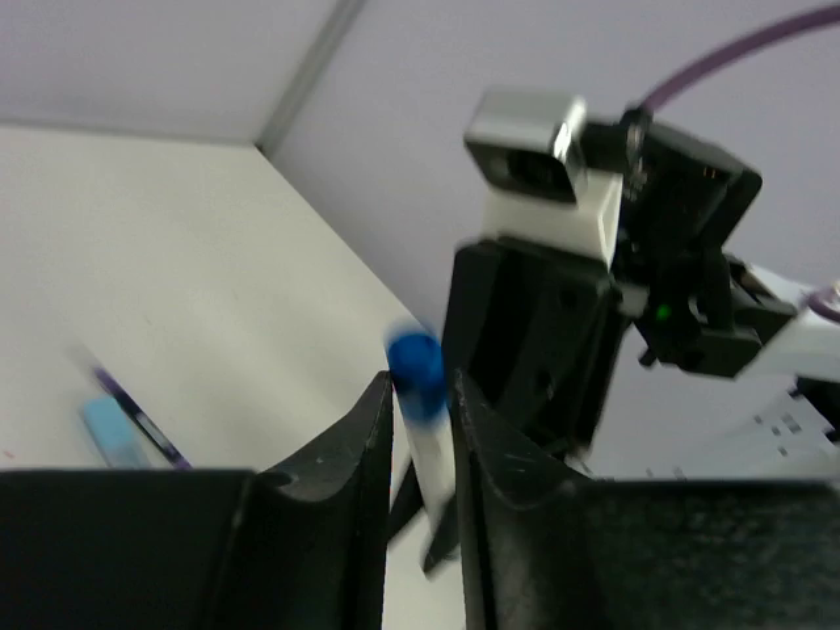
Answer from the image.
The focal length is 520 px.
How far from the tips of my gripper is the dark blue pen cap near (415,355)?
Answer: 8 millimeters
